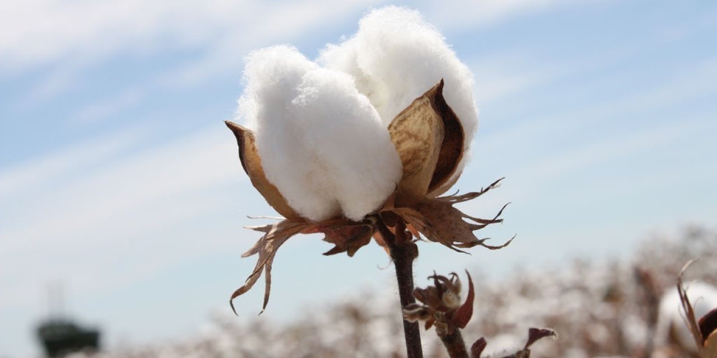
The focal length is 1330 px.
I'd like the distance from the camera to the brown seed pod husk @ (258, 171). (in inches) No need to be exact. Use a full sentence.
The scene depth at the brown seed pod husk @ (258, 171) is 17 inches.
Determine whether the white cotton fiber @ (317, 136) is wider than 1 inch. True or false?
true
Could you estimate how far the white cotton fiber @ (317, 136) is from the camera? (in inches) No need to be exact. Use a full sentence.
From the viewpoint of this photo, the white cotton fiber @ (317, 136) is 16 inches away.
